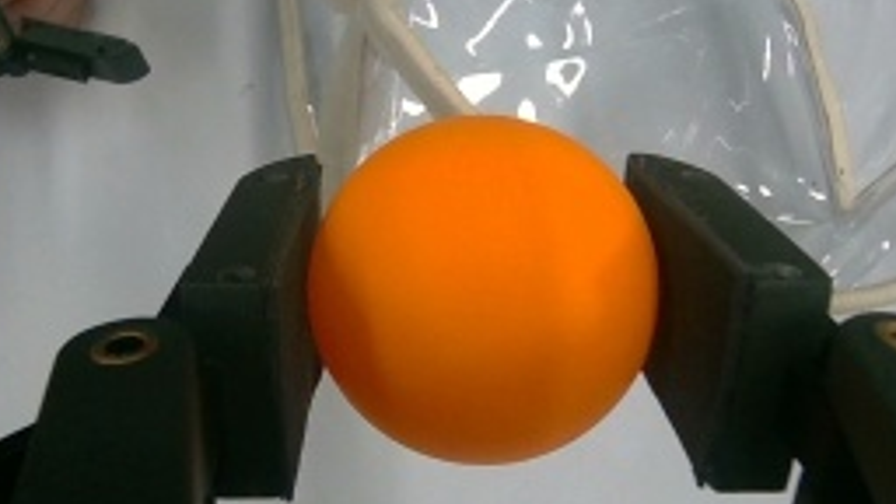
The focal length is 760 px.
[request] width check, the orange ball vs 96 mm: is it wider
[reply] No.
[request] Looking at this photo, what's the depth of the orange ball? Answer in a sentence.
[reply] As far as I can tell, the orange ball is 87 mm from the camera.
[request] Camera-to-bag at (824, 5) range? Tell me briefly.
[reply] The bag at (824, 5) is at a depth of 354 mm.
